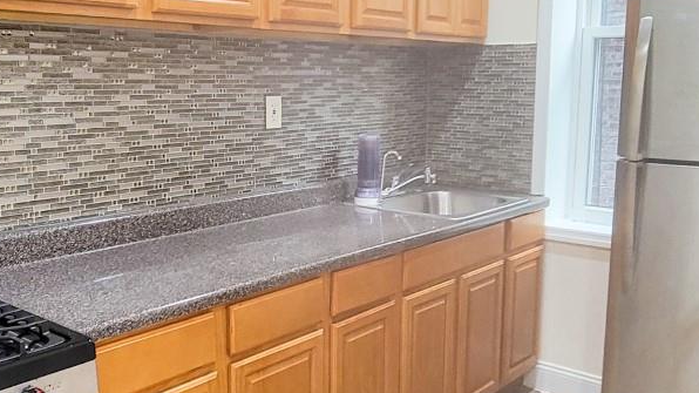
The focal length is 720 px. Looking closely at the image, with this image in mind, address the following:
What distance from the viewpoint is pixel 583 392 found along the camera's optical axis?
3.21 metres

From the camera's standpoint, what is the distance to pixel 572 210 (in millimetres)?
3366

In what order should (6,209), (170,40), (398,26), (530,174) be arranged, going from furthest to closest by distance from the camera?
(530,174)
(398,26)
(170,40)
(6,209)

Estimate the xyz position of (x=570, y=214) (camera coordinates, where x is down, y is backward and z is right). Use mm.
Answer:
(78, -3365, 980)

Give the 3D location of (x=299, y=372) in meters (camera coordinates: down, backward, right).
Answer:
(0.48, -2.00, -0.14)

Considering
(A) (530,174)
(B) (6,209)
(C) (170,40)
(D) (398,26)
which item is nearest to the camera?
(B) (6,209)

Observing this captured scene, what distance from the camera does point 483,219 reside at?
8.86 ft

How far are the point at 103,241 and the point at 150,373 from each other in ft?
2.04

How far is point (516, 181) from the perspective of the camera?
3.28m

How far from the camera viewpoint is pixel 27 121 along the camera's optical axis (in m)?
1.88

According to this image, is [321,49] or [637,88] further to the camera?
[321,49]

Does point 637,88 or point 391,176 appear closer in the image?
point 637,88

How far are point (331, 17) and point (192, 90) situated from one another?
0.52 m

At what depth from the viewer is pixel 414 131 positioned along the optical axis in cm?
342

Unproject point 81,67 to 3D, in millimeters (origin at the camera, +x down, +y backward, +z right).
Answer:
(-368, -1997, -766)

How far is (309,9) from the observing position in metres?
2.30

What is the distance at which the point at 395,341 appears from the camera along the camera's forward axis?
2.36 metres

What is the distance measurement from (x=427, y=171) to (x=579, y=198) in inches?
27.4

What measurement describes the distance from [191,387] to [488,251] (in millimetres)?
1433

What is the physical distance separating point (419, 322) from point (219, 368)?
89 cm

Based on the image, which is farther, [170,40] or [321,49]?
[321,49]

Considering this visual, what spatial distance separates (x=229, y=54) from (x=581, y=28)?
1.68 metres

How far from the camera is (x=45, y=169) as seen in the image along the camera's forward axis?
1934 mm
